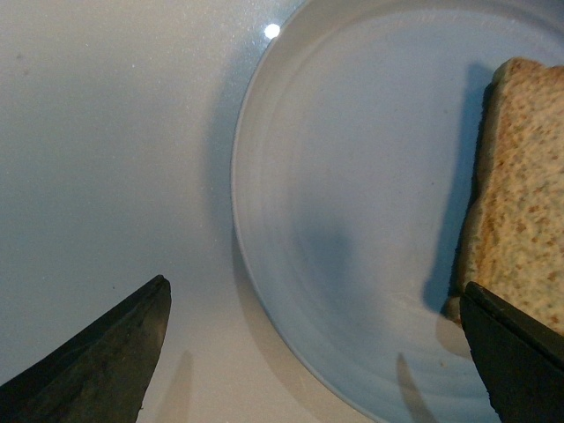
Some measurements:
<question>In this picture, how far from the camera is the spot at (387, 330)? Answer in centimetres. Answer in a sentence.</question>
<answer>The spot at (387, 330) is at a depth of 14.3 cm.</answer>
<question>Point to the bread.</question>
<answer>(524, 221)</answer>
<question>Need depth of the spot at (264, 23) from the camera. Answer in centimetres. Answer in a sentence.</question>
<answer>Relative to the camera, the spot at (264, 23) sits at a depth of 15.6 cm.</answer>
